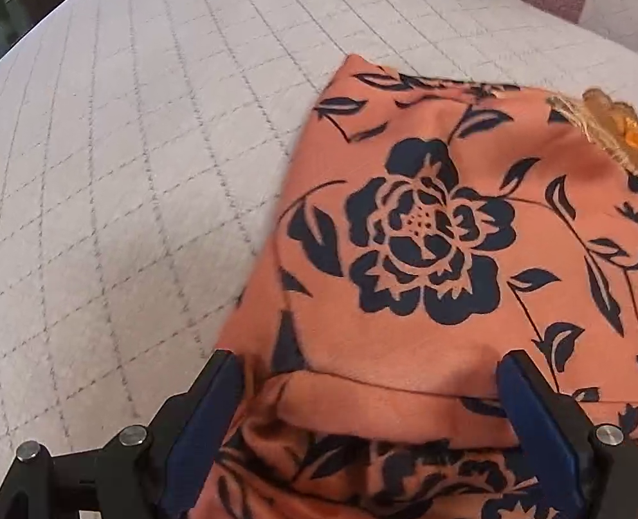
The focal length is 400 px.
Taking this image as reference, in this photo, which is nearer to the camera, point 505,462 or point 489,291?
point 505,462

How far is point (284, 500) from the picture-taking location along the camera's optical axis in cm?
11.1

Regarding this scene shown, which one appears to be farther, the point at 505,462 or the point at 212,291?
the point at 212,291

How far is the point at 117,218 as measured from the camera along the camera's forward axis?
0.573 feet

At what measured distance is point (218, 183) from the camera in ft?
0.594

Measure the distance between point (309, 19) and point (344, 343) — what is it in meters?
0.247

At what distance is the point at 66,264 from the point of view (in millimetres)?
163

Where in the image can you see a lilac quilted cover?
(112, 130)

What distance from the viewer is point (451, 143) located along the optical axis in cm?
16.5

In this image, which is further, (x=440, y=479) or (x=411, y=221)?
(x=411, y=221)

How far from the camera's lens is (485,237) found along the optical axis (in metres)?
0.145

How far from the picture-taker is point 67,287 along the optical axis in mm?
157

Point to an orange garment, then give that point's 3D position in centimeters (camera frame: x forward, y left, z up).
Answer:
(498, 259), at (14.0, -6.8, 0.0)

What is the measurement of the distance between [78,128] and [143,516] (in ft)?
0.783

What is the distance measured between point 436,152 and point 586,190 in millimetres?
78

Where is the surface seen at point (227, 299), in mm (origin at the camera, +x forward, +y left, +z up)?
(152, 36, -16)

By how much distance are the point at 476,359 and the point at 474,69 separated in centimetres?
20.4

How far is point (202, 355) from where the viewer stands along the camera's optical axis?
141mm

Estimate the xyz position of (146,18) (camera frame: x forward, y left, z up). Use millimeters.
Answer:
(281, 161, 211)
